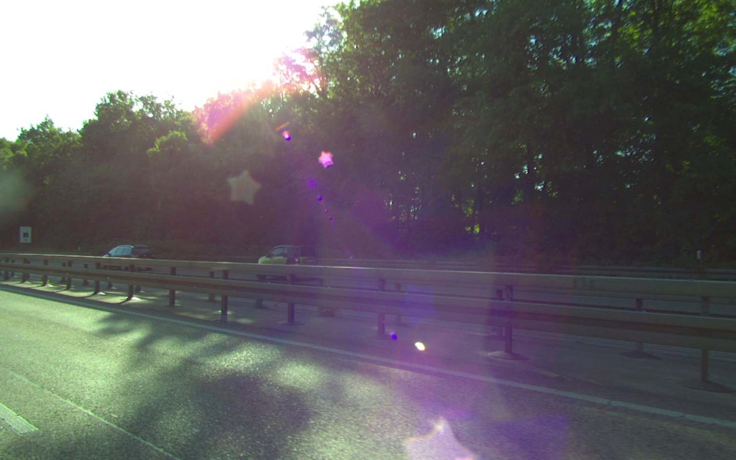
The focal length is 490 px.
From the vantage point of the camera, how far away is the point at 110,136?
5966 cm

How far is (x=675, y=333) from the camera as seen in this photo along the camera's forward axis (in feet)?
16.5

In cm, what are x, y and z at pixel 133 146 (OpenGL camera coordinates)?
(-2755, 957, -5620)

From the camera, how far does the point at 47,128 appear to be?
58.1 meters

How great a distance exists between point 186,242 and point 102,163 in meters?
23.9

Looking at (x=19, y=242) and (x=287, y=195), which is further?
(x=19, y=242)

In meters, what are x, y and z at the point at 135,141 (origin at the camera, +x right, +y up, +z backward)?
(-24.51, 9.07, -50.50)

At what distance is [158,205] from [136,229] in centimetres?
545

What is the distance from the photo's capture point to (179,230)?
40631 mm

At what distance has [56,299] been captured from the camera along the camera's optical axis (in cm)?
1252

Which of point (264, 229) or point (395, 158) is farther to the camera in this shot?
point (264, 229)

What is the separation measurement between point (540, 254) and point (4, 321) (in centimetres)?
2044

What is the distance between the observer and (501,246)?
23228 millimetres

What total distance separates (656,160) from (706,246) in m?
5.83

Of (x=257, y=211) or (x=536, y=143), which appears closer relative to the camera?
(x=536, y=143)

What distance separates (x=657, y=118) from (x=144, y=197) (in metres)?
44.6

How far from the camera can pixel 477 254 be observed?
24.5 meters

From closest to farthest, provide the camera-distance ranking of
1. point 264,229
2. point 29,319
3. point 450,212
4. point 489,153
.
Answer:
point 29,319
point 489,153
point 450,212
point 264,229

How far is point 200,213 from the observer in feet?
142

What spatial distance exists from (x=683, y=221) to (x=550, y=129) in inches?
231

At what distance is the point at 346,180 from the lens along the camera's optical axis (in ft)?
86.4

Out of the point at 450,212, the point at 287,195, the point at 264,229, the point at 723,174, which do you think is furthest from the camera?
the point at 264,229

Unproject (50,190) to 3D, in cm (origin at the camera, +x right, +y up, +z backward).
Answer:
(-3507, 425, -5220)
